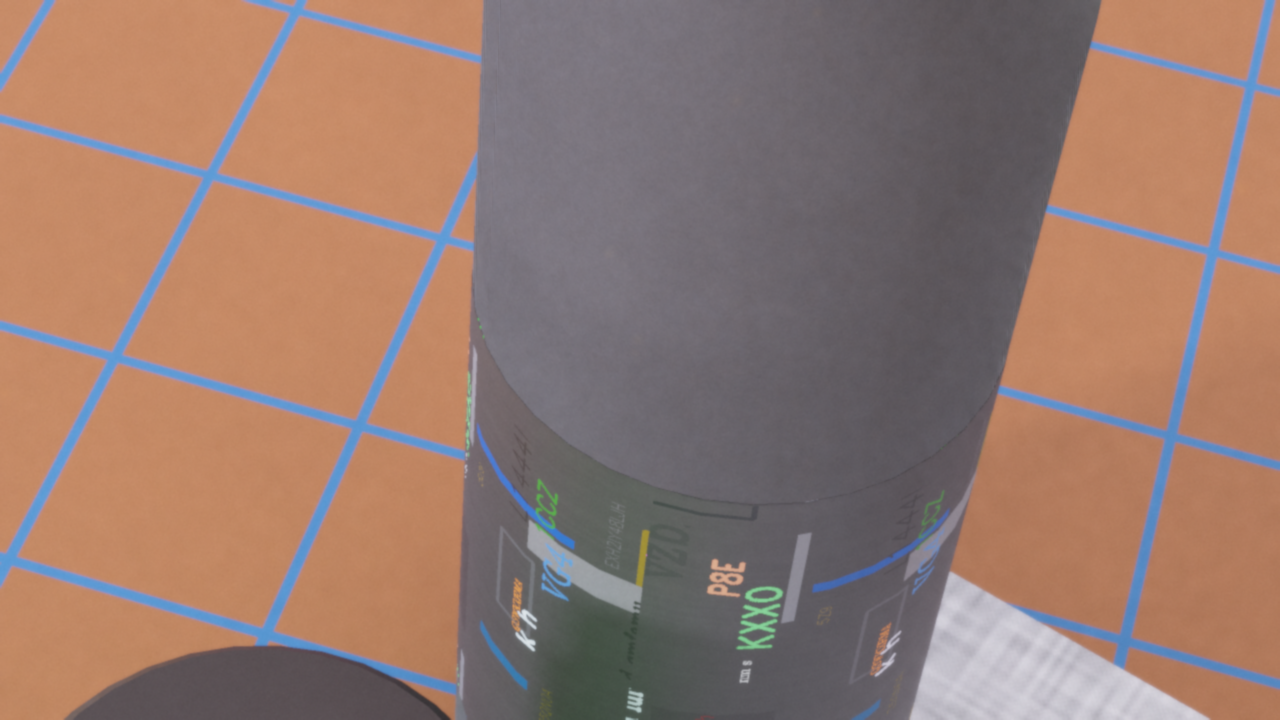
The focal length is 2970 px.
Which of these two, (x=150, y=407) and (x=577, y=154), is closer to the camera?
(x=577, y=154)

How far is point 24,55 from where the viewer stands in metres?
0.713

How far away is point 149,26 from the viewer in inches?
28.42

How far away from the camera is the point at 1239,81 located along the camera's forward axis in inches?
28.98

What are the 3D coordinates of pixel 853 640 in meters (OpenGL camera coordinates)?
(0.036, -0.047, -0.495)

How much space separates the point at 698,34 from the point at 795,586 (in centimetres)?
11.7

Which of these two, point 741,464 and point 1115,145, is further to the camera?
point 1115,145

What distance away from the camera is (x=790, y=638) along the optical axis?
0.487 metres

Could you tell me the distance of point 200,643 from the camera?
61.5cm

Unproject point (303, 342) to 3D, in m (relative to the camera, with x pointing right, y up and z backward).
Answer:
(-0.075, 0.004, -0.665)

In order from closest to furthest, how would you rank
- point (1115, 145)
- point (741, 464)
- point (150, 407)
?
1. point (741, 464)
2. point (150, 407)
3. point (1115, 145)

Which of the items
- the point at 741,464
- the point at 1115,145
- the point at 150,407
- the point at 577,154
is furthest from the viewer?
the point at 1115,145

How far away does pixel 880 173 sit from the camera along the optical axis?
1.303 ft

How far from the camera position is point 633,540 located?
0.468 meters

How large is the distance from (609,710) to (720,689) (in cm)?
2.3

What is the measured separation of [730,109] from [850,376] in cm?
5.7

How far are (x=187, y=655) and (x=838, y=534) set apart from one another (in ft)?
0.335

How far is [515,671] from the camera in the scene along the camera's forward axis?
0.521 metres

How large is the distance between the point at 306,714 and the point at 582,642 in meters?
0.067

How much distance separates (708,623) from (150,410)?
8.22 inches

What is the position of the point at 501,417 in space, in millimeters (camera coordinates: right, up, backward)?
(-22, -9, -475)

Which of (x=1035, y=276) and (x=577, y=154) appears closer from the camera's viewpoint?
(x=577, y=154)

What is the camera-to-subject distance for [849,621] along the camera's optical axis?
1.606ft
